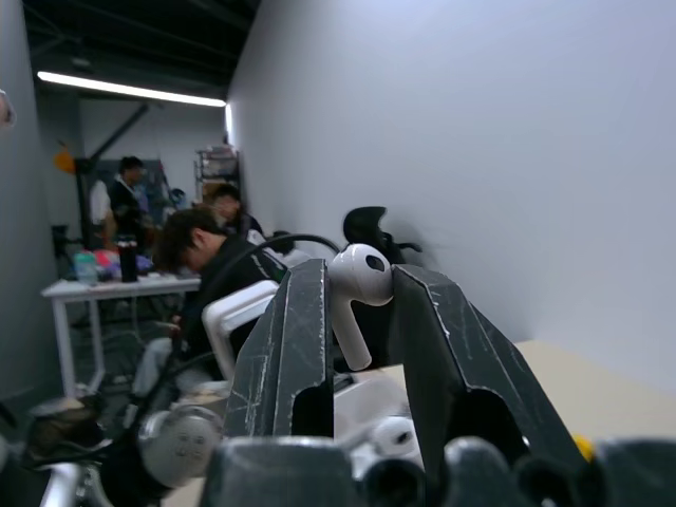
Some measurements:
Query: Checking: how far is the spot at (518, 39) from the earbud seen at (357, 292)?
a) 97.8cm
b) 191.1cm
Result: a)
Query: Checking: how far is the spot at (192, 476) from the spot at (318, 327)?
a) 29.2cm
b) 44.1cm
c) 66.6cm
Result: a)
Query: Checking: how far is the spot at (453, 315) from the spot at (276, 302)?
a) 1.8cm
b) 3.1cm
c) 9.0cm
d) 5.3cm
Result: b)
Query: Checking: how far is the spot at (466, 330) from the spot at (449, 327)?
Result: 0.3cm
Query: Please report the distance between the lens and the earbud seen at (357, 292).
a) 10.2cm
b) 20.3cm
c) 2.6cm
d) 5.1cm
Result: a)
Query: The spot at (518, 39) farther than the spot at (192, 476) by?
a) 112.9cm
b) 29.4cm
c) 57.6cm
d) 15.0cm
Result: c)
